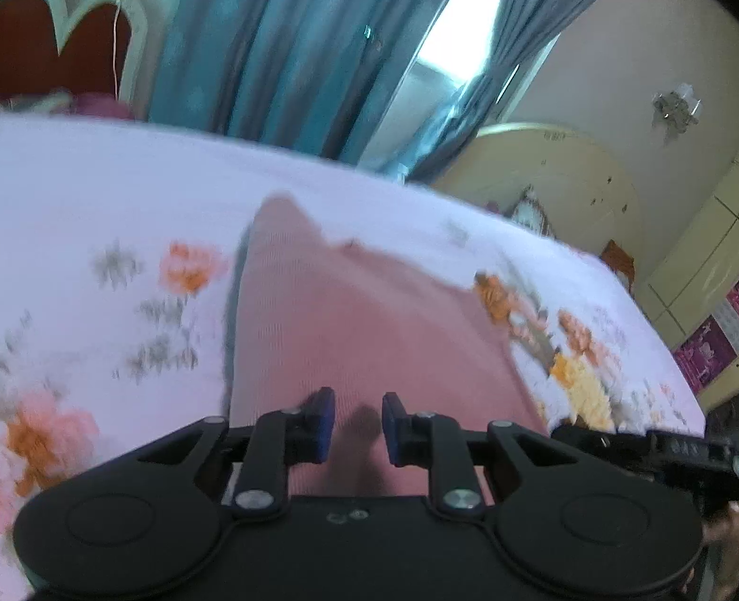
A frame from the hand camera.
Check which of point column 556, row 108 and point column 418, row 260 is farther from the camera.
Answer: point column 556, row 108
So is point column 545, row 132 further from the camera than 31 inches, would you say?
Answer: yes
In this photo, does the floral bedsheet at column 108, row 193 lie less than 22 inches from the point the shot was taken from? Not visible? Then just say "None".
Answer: yes
